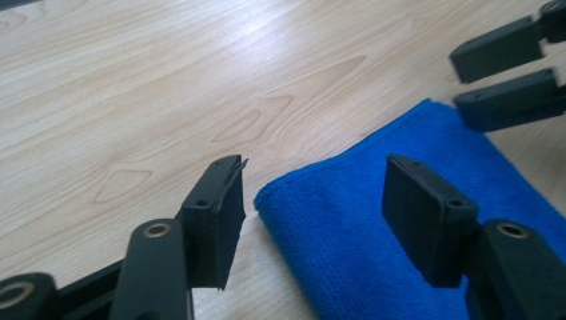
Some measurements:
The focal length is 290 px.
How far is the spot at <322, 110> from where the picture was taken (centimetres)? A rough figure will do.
19 cm
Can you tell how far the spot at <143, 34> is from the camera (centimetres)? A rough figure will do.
21 cm
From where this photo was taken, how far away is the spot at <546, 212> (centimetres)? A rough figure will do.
15 cm
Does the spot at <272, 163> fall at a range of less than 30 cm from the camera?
yes
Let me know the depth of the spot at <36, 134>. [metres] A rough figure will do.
0.17 m
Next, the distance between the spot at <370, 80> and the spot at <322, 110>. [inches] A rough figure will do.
2 in
